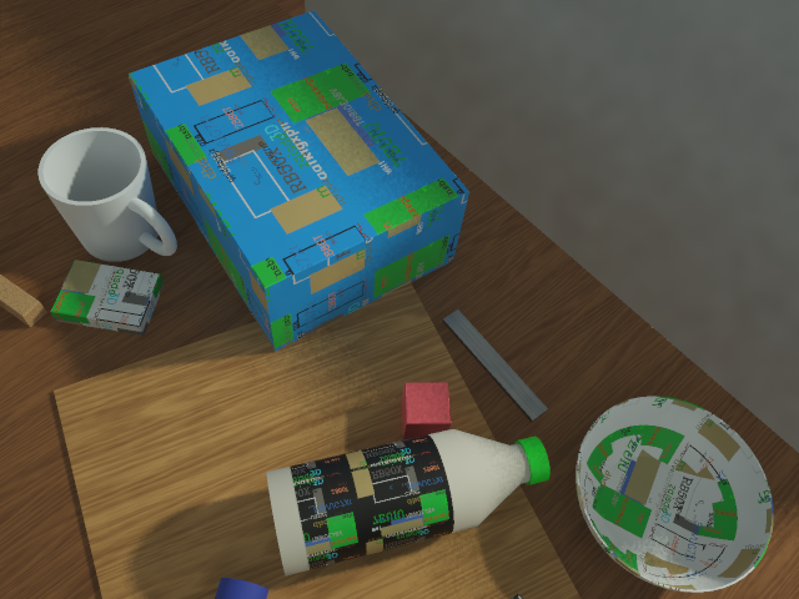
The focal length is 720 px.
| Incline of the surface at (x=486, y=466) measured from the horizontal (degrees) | 29 |
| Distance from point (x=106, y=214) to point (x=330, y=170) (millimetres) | 166 |
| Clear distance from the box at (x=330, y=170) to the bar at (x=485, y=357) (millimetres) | 41 |
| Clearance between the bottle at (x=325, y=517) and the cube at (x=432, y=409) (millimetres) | 7 |
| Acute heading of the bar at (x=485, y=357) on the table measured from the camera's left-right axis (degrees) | 53 |
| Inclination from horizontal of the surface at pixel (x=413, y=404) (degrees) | 0 |
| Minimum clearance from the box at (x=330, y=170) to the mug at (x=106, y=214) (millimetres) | 18 |
